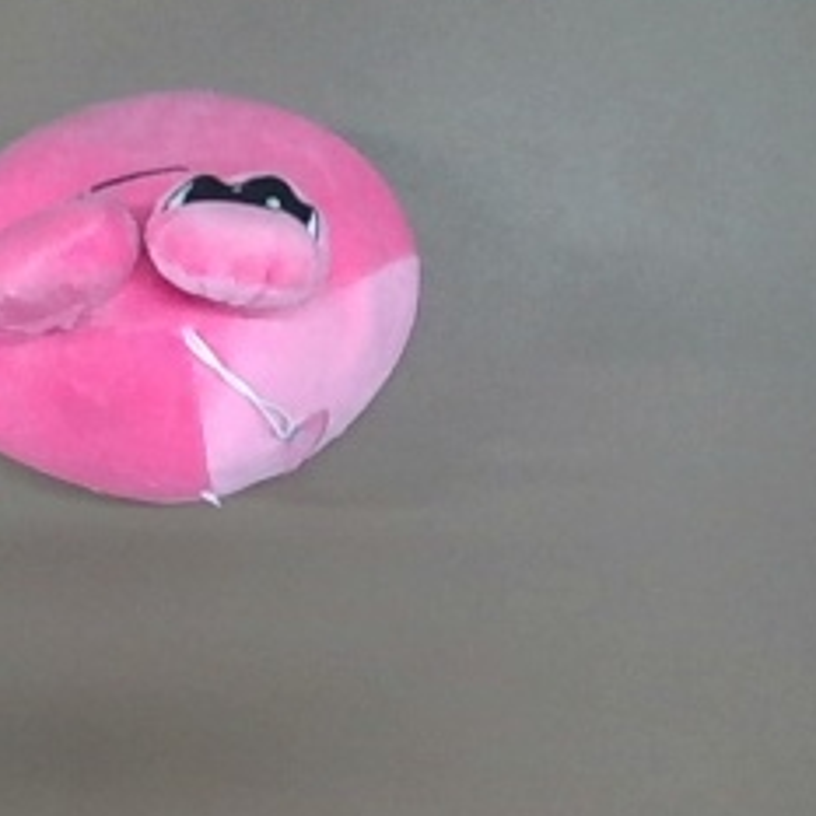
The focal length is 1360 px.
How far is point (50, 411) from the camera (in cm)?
47.4
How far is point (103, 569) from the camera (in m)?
0.606
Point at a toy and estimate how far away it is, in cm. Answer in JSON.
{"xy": [176, 295], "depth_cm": 43.3}
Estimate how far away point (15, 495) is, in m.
0.601
